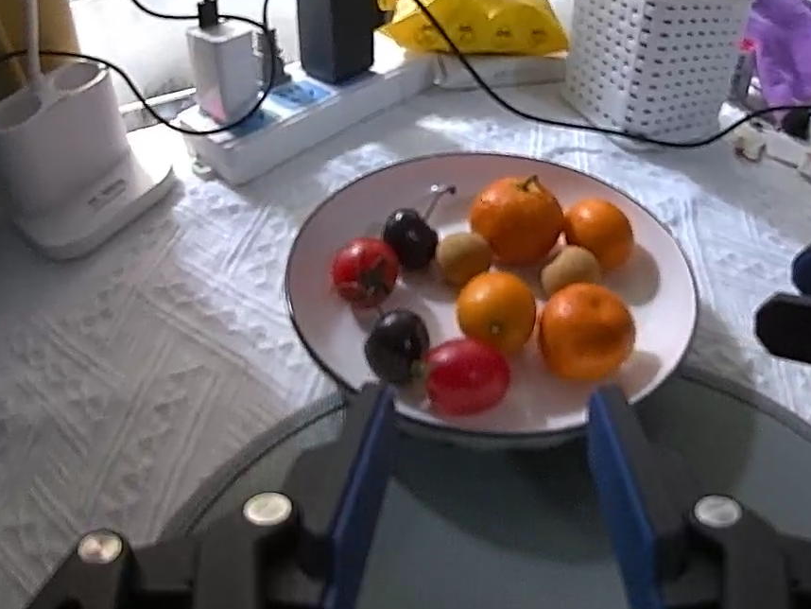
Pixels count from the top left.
Question: How wide is the tomato @ 467,374, for grasping purposes? (in centimeters) Digits only.
Answer: 3.0

Question: The kiwi @ 572,264 and the tomato @ 467,374: which is further from the camera?
Answer: kiwi

Question: Need to know the nearer one: the white plate @ 372,196 or the white basket.
Answer: white plate

